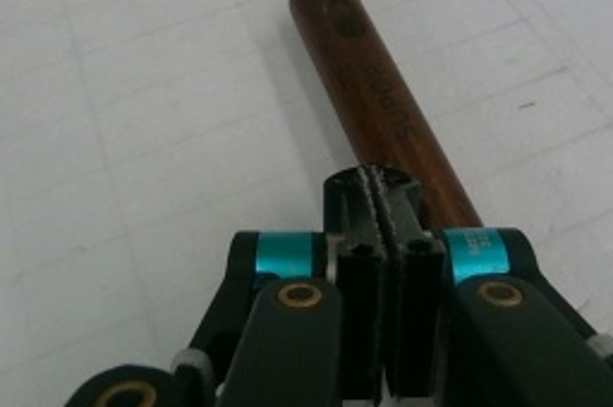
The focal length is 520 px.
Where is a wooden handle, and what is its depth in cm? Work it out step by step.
Location: (389, 132)
Endpoints: (345, 125), (408, 91)
Apparent span = sqrt((408 - 345)^2 + (125 - 91)^2) = 72 px
True span: about 1.6 cm
Depth = focal length * true span / apparent span = 520 * 1.6 / 72 = 11.6 cm
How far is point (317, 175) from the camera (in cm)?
12.3
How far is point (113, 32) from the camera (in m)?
0.15
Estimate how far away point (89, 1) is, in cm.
15.5
